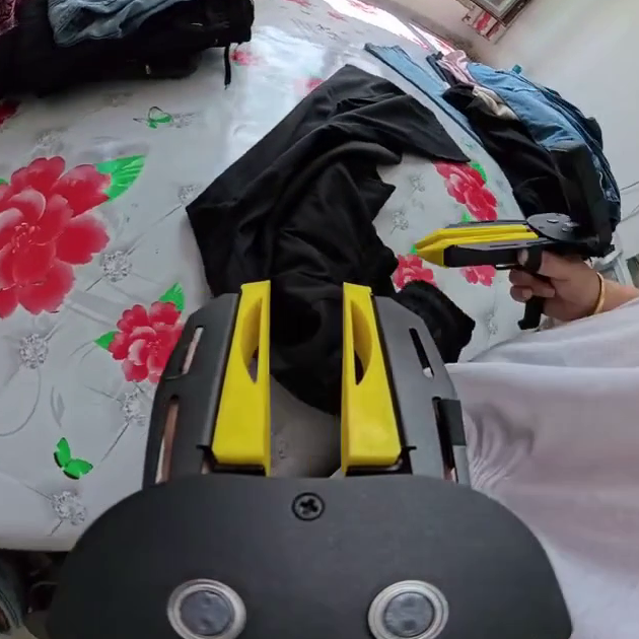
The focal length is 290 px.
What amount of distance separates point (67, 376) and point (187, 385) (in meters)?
0.228

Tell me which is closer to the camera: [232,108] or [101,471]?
[101,471]

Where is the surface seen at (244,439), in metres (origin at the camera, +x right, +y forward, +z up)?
(-0.018, 0.068, -0.030)

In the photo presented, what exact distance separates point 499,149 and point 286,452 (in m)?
1.012

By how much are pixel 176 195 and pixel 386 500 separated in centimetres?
34.9

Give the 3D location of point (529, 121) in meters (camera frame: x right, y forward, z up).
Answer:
(0.716, 0.643, 0.632)

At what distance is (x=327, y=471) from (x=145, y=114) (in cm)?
52.0

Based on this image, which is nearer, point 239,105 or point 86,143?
point 86,143

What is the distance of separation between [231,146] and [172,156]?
0.086 metres

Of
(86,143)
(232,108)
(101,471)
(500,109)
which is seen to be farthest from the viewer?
(500,109)

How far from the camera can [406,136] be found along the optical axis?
489 mm

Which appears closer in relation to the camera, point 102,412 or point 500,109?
point 102,412

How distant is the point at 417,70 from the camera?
753mm

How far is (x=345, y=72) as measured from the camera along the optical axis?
1.741 feet

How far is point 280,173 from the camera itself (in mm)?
325

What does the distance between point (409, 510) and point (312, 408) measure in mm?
242

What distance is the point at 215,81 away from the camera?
367 mm

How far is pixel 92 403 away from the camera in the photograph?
0.663ft

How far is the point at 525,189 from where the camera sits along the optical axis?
0.662 meters

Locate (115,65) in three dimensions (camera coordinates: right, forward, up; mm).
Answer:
(-306, 242, 364)

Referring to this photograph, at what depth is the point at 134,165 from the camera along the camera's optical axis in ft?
0.898

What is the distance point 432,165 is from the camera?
53.1cm

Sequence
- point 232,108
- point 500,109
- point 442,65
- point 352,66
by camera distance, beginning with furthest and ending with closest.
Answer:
point 442,65
point 500,109
point 352,66
point 232,108
